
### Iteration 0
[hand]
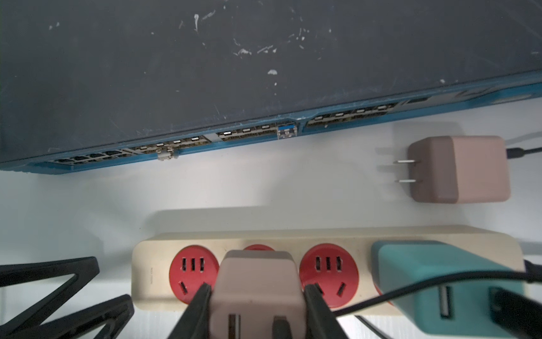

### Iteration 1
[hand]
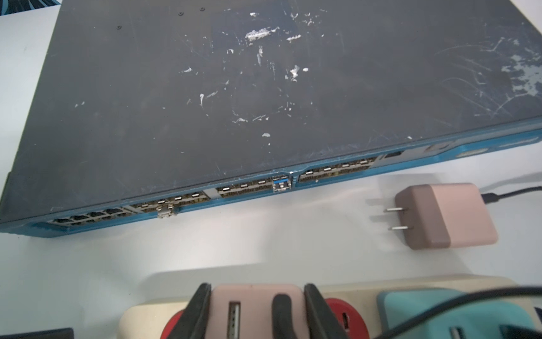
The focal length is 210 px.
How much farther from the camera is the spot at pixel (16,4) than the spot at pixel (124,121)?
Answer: 14.9 cm
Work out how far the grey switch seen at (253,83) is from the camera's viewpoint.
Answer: 18.3 cm
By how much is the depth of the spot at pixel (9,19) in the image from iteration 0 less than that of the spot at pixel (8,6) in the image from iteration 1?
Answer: 16.6 cm
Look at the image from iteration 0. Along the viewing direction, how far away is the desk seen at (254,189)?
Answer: 17.7 cm
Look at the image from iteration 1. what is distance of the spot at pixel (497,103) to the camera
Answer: 16.4 cm
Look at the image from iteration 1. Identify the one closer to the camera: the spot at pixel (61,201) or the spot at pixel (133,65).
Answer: the spot at pixel (61,201)
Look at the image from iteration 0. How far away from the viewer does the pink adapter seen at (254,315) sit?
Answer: 8.3 cm
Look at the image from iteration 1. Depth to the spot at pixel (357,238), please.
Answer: 17.5 cm
